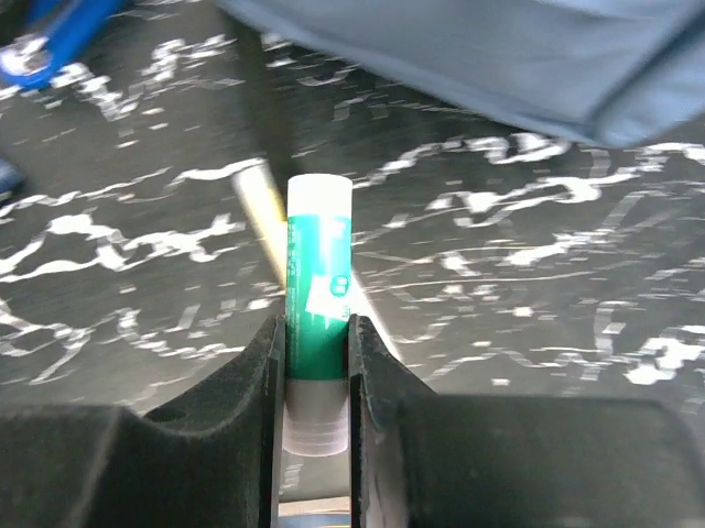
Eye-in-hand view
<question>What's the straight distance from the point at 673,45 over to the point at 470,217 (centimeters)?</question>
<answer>14.3 cm</answer>
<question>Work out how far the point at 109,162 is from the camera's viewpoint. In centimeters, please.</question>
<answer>31.1 cm</answer>
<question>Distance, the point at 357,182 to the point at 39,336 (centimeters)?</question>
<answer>22.1 cm</answer>
